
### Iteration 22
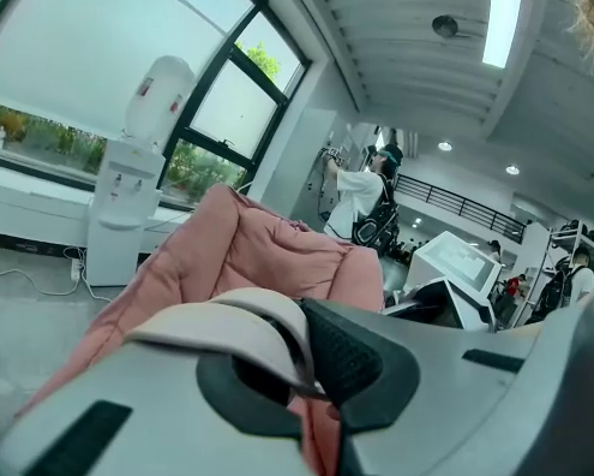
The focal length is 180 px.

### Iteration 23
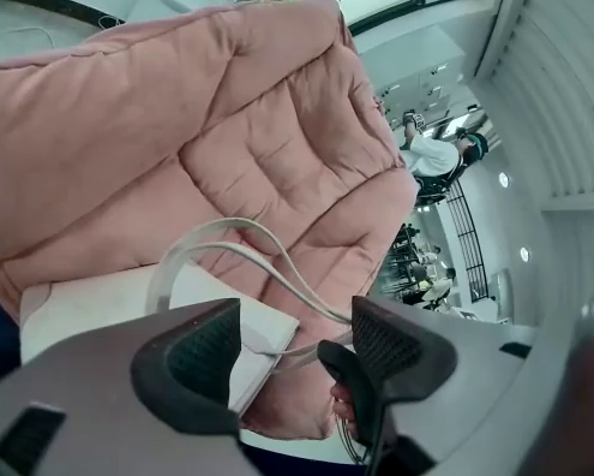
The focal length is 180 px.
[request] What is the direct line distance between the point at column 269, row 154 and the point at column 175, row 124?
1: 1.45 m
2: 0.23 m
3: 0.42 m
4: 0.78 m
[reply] 2: 0.23 m
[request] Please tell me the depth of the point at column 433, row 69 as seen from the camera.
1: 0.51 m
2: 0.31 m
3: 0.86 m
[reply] 3: 0.86 m
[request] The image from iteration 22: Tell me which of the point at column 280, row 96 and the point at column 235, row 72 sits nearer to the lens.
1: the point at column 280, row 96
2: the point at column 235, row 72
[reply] 2: the point at column 235, row 72
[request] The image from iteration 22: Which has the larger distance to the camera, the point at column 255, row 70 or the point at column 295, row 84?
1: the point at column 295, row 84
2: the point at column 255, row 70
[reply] 1: the point at column 295, row 84
